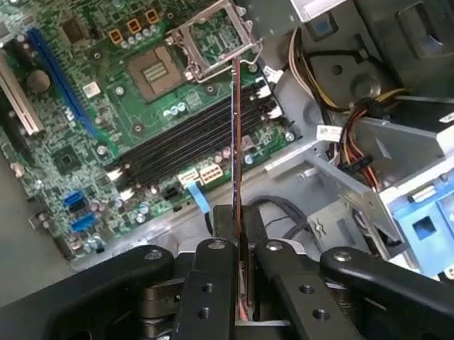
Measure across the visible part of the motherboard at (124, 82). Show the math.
Real size: about 24.8 cm
Edge pixels: (2, 149), (244, 19)
Apparent size = sqrt((244 - 2)^2 + (149 - 19)^2) = 275 px
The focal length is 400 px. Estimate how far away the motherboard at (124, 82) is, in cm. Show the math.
Distance from the camera = focal length * real size / apparent size = 400 * 24.8 / 275 = 36.1 cm
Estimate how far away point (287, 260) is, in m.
0.111
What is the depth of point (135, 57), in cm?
35.4
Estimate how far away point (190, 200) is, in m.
0.378
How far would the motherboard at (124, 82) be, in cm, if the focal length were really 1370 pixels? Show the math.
Distance from the camera = focal length * real size / apparent size = 1370 * 24.8 / 275 = 123.5 cm
